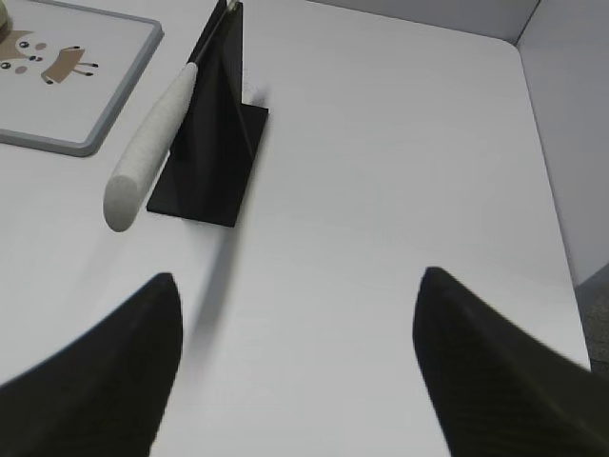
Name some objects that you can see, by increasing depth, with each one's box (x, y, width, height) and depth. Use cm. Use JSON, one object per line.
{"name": "white foam roller", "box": [103, 63, 95, 169], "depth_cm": 24.5}
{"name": "black metal bookend", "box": [147, 1, 121, 226], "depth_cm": 38.9}
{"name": "white tray", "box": [0, 0, 163, 157], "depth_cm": 49.7}

